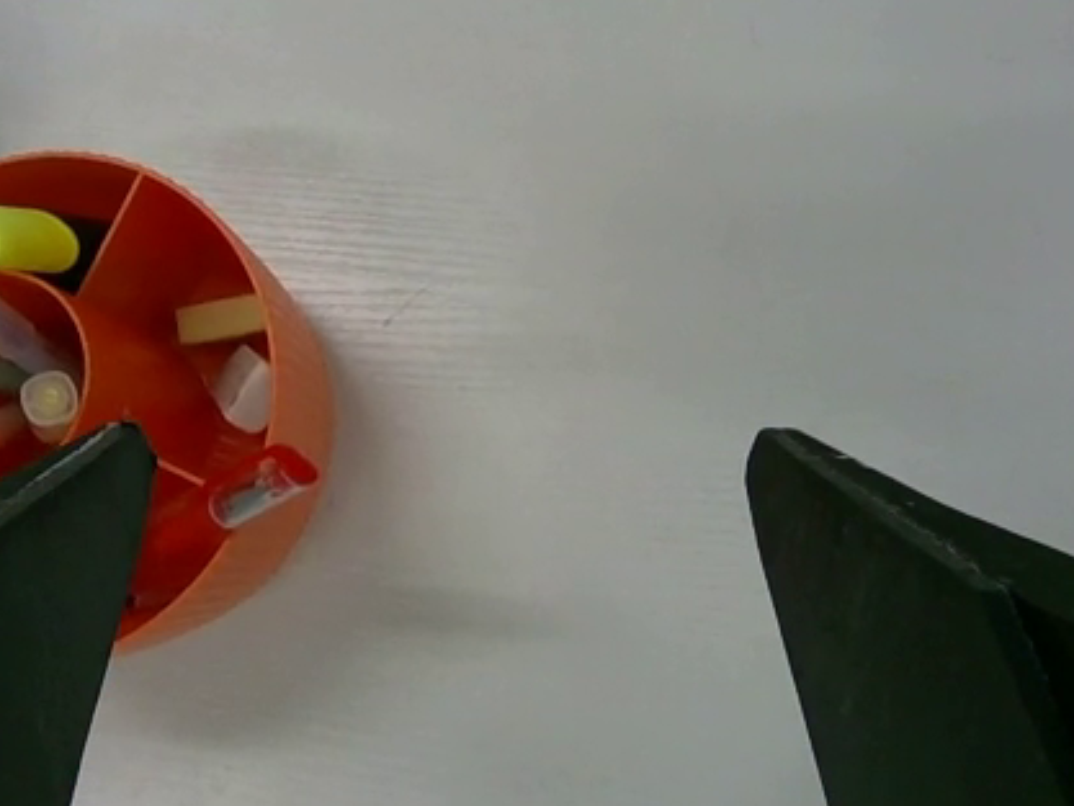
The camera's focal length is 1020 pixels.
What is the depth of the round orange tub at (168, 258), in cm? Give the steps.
True size ≈ 14.8 cm
Edge pixels: (13, 157), (268, 574)
Size in pixels = √((268 − 13)² + (574 − 157)²) = 489 px
Distance from the camera = focal length × true size / size in pixels = 1020 × 14.8 / 489 = 30.9 cm
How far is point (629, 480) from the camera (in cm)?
34.8
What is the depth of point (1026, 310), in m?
0.345
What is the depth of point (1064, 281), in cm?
34.5
